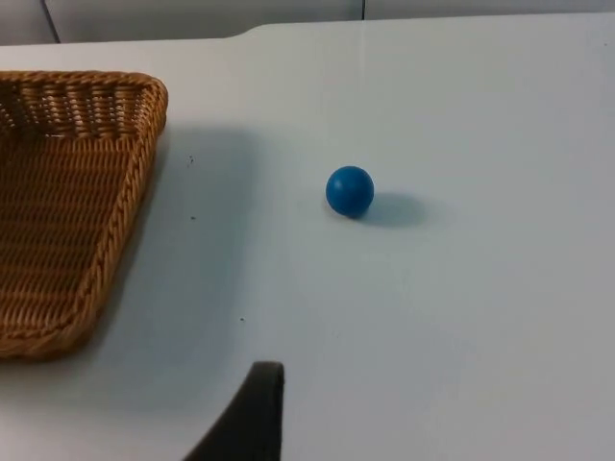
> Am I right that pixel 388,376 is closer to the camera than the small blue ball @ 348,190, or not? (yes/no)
Yes.
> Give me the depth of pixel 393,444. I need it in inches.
15.4 inches.
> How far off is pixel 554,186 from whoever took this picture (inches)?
21.3 inches.
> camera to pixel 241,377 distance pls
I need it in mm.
426 millimeters.
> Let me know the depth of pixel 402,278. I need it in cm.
48.0 centimeters.
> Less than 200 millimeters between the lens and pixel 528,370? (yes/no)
No.
